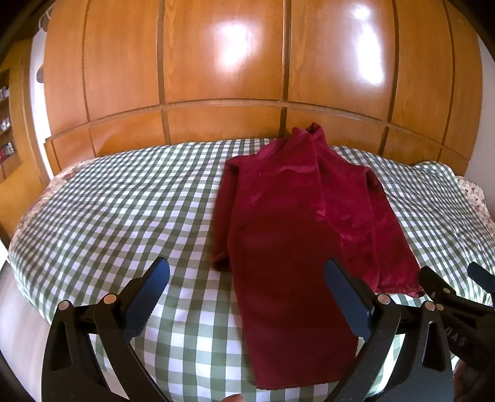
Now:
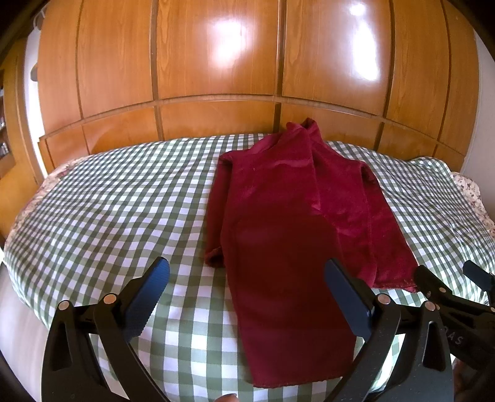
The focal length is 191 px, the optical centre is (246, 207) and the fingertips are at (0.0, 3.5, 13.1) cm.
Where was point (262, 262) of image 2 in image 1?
[267, 266]
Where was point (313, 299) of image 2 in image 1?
[317, 302]
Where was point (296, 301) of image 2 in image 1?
[300, 304]
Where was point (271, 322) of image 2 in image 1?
[275, 325]
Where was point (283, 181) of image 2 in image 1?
[289, 187]
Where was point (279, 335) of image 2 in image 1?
[283, 337]
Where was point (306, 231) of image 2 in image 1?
[311, 237]
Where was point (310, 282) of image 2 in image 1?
[314, 286]
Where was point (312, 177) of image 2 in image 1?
[317, 183]
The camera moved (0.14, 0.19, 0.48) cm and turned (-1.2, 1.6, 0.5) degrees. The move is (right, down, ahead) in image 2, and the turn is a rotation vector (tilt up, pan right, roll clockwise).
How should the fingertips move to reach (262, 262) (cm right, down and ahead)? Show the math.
Match in image 1: (267, 266)
Lens distortion: small
Without the rotation = (267, 266) rotated by (1.2, -1.6, -0.5) degrees = (262, 261)
Disparity in y = 261 - 262 = -1 px, too small to triangulate
Estimated depth ≈ 18.3 cm
Right of the camera = (x - centre x) * depth / focal length = (262 - 246) * 18.3 / 191 = 1.5 cm
Down from the camera = (y - centre y) * depth / focal length = (262 - 207) * 18.3 / 191 = 5.3 cm
From the fingertips = (right, down, depth) - fingertips = (1.5, 5.3, 18.3) - (0.0, 3.5, 13.1) = (1.5, 1.8, 5.2) cm
Would the fingertips close on that exact spot? no
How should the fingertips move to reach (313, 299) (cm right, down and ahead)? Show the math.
Match in image 1: (317, 302)
Lens distortion: too large to triangulate
Estimated depth ≈ 15.1 cm
Right of the camera ≈ 6.0 cm
Down from the camera ≈ 8.3 cm
From the fingertips = (right, down, depth) - fingertips = (6.0, 8.3, 15.1) - (0.0, 3.5, 13.1) = (6.0, 4.8, 2.0) cm
Would the fingertips close on that exact spot? no
